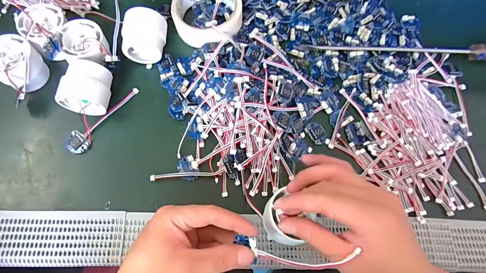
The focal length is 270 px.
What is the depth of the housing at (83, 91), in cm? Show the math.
Edge pixels: (59, 80), (111, 96)
Physical size ≈ 6.5 cm
Size in pixels = √((111 − 59)² + (96 − 80)²) = 54 px
Depth = focal length × physical size / size in pixels = 270 × 6.5 / 54 = 32.5 cm
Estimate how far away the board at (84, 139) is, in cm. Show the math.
Edge pixels: (134, 87), (75, 154)
Physical size ≈ 11.1 cm
Size in pixels = √((134 − 75)² + (154 − 87)²) = 89 px
Depth = focal length × physical size / size in pixels = 270 × 11.1 / 89 = 33.7 cm
